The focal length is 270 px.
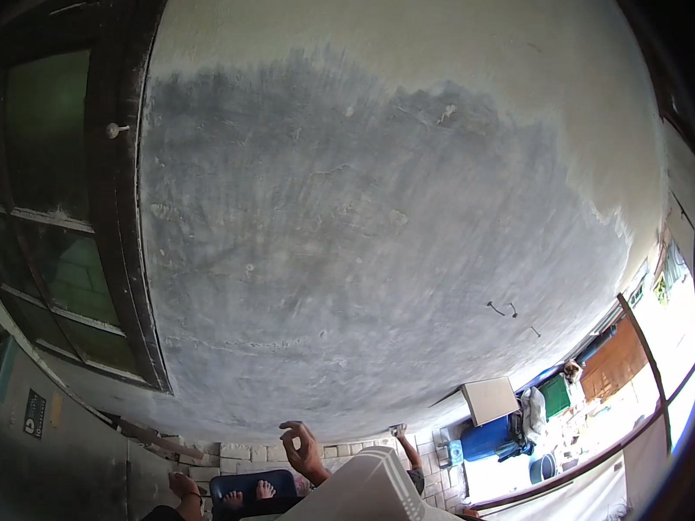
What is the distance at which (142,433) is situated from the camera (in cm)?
103.1

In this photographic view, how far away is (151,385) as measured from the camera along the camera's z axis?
71.6 centimetres

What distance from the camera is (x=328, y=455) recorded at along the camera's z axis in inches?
62.36

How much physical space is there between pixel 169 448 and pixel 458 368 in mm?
1730

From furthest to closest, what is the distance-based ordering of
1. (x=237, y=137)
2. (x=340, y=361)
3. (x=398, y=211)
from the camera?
(x=340, y=361), (x=398, y=211), (x=237, y=137)

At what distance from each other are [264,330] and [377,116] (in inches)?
18.67

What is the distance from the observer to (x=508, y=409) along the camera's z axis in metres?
1.156

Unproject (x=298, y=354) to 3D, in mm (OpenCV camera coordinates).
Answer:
(-120, 241, 647)

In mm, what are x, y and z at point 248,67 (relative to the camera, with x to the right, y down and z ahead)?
(-105, -227, 235)

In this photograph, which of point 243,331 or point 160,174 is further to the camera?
point 243,331

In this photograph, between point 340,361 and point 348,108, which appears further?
point 340,361

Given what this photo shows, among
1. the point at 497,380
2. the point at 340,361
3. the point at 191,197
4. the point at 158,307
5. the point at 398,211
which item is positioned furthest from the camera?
the point at 497,380

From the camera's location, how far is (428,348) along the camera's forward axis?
29.30 inches

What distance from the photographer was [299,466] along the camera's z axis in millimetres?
410

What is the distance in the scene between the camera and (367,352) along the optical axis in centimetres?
70.2

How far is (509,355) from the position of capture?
40.51 inches

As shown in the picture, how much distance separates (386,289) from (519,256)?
0.351 m

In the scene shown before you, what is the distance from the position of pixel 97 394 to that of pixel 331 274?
147.1cm

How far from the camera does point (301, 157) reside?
32.6cm

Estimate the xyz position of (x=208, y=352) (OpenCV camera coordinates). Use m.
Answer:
(-0.353, 0.240, 0.592)

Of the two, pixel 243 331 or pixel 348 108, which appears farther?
pixel 243 331

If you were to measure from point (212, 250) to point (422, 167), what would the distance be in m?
0.355

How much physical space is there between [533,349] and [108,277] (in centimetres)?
172.2
